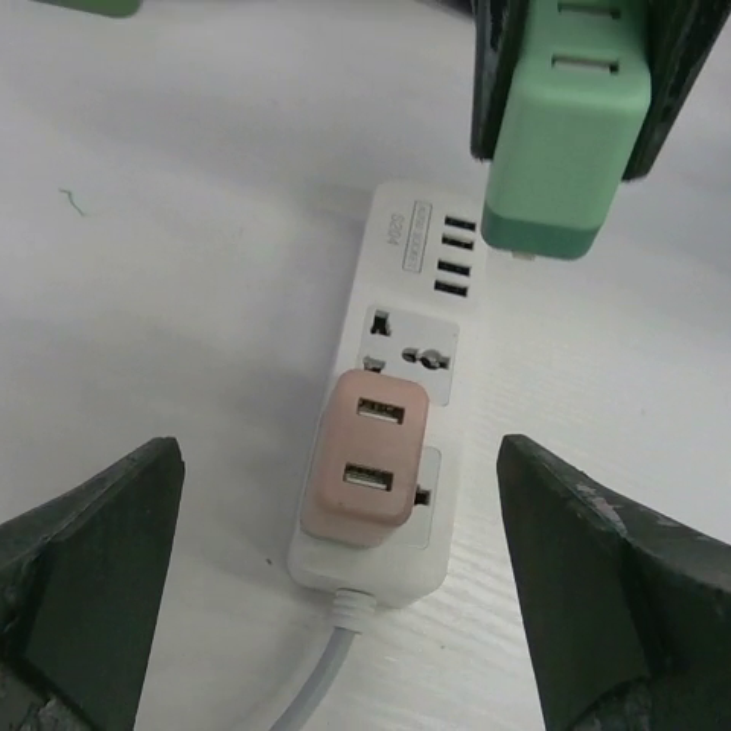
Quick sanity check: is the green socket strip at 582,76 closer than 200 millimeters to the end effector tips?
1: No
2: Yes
2
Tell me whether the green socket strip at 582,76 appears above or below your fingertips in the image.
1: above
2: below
1
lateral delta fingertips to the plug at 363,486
right 6 millimeters
